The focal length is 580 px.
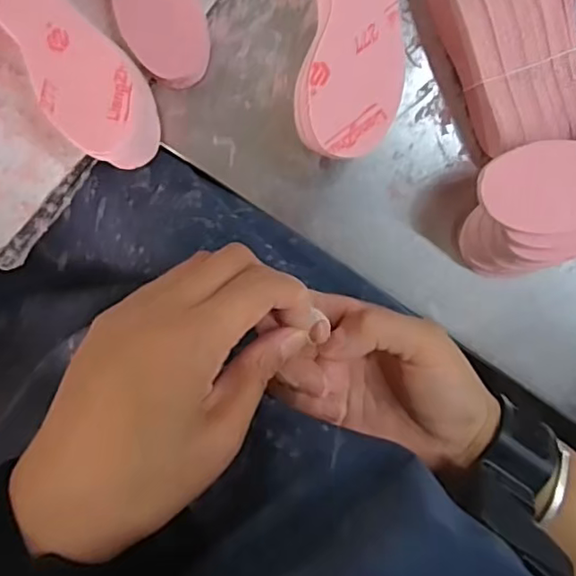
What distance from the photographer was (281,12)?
420 mm

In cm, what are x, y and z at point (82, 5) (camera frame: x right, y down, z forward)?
(-15.3, -21.3, 41.6)

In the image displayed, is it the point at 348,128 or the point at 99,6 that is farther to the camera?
the point at 99,6

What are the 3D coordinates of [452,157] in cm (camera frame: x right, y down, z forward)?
(12.8, -10.3, 43.5)

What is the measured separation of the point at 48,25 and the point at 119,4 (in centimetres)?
5.8

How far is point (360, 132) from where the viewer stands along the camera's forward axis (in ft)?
1.181

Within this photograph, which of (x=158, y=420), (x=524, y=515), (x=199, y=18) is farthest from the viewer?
(x=199, y=18)

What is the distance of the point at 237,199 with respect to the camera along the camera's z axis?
0.451 m

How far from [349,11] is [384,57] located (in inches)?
1.41

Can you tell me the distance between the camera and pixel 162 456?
23.2 cm

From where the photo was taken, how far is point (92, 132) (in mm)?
376

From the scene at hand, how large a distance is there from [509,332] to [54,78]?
15.06 inches

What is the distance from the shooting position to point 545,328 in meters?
0.465

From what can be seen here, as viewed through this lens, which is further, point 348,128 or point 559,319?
point 559,319

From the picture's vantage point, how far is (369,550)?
8.24 inches

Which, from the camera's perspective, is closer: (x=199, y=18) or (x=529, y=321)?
(x=199, y=18)

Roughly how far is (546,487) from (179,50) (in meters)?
0.362

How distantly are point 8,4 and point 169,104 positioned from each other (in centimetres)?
12.6

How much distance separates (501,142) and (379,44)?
0.116 m

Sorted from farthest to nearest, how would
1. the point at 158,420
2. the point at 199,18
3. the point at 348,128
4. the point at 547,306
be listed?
the point at 547,306 > the point at 199,18 > the point at 348,128 > the point at 158,420

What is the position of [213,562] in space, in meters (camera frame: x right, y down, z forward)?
(-0.030, 0.111, 0.268)

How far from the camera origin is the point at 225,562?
0.266 m

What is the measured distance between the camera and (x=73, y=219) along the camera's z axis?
53.0cm
